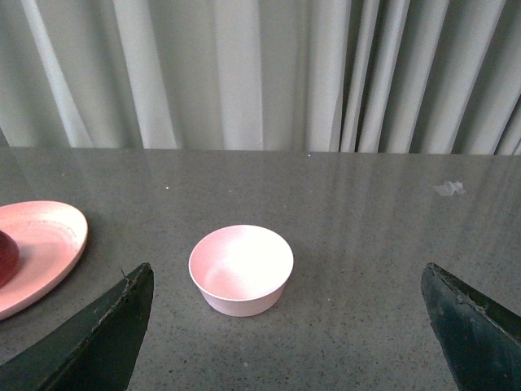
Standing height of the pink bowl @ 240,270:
3.7 cm
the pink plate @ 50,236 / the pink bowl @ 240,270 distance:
28.9 cm
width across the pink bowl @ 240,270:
12.1 cm
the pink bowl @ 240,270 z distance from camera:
42.1 cm
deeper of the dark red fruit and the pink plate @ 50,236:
The pink plate
